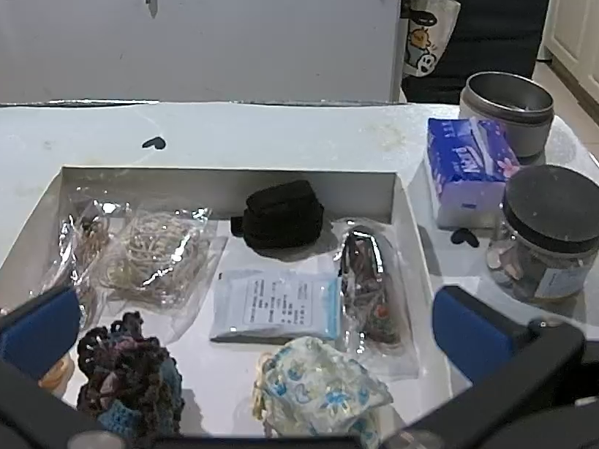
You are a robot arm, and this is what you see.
### Does nudging the blue-white floral scrunchie near (322, 387) toward the left edge of the picture mean closing in on the dark crocheted scrunchie near (127, 368) sideways?
A) yes B) no
A

### If this image loads line by line from the bottom up, which of the blue-white floral scrunchie near (322, 387) or the black-lidded jar near (549, 233) appears on screen first?
A) the blue-white floral scrunchie B) the black-lidded jar
A

### To start with the leftmost of the two items in the image, which should the arm pick up, the black pouch near (282, 215) or the black-lidded jar near (549, 233)?
A) the black-lidded jar B) the black pouch
B

### Lowering the maximum range of a depth filter until one of the black pouch near (282, 215) or the dark crocheted scrunchie near (127, 368) is dropped, which goes first?
A) the dark crocheted scrunchie B) the black pouch
B

### Suppose another picture is butted against this photo's right edge. Is the dark crocheted scrunchie near (127, 368) nearer that shared border than the opposite edge?
A) no B) yes
A

### If the photo were rotated 180 degrees, would the black-lidded jar near (549, 233) be to the right or left of the blue-white floral scrunchie near (322, 387)?
A) right B) left
B

